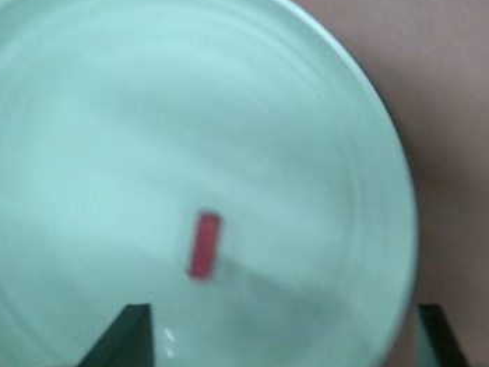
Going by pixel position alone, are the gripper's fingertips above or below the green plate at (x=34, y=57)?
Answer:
below
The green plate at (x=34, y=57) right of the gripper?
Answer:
no
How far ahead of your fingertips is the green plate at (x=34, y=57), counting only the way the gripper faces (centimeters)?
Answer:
4.9 centimeters
